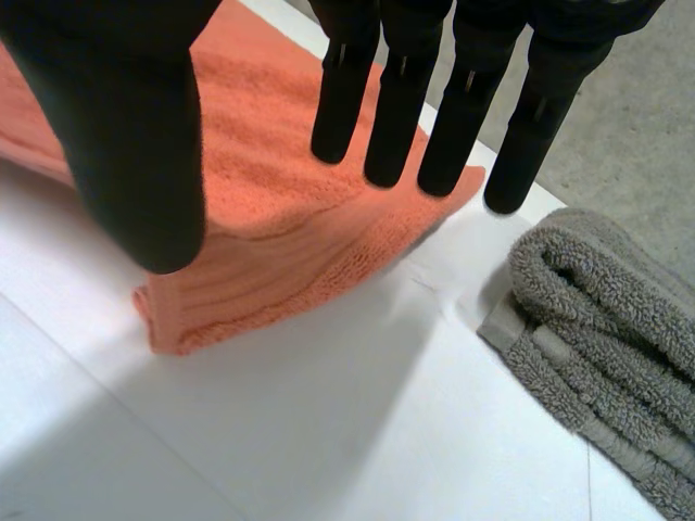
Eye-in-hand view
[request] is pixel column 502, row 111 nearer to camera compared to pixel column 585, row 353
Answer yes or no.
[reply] No
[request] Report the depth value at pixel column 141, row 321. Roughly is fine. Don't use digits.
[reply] Fifteen centimetres
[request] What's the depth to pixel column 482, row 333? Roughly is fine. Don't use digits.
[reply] Twenty-three centimetres
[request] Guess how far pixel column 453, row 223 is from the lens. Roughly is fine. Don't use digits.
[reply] Thirty-one centimetres
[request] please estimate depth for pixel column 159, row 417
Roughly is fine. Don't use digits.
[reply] Thirteen centimetres
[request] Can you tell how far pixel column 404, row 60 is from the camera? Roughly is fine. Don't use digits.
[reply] Fourteen centimetres
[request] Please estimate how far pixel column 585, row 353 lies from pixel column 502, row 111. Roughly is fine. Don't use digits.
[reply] Forty-one centimetres
